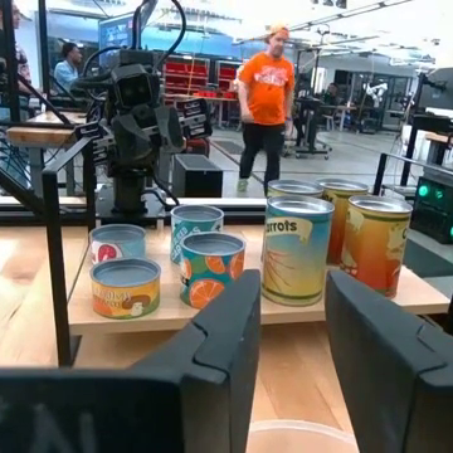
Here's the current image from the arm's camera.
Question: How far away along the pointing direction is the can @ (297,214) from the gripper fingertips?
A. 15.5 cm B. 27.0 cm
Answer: B.

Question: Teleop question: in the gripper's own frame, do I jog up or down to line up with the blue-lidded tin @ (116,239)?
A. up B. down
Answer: B.

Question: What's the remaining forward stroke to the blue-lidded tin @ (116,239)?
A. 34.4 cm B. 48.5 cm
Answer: A.

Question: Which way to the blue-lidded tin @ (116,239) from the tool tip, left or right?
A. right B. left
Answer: B.

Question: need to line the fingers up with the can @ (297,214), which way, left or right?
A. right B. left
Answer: A.

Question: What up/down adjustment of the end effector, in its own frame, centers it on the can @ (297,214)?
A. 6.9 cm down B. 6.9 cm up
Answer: A.

